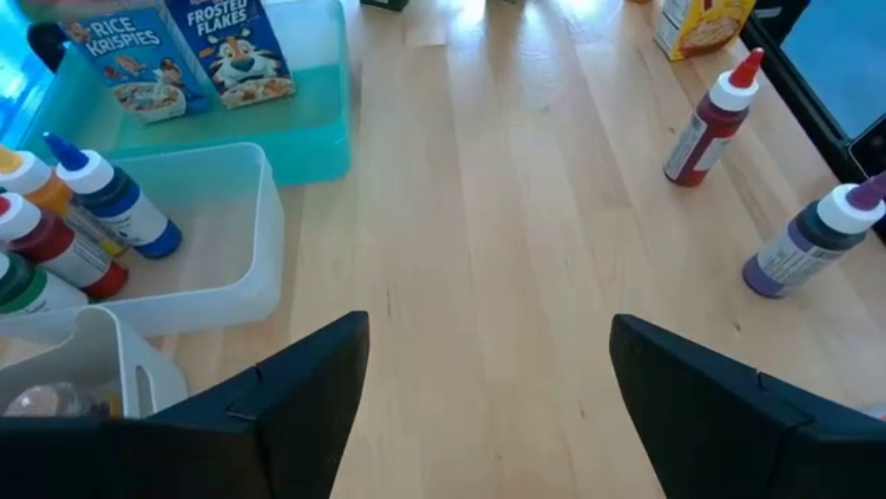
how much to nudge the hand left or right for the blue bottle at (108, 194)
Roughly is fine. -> 241mm left
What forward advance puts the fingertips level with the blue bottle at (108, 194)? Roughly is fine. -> ~199mm
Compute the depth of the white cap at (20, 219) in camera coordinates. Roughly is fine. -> ~273mm
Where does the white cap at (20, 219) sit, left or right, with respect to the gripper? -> left
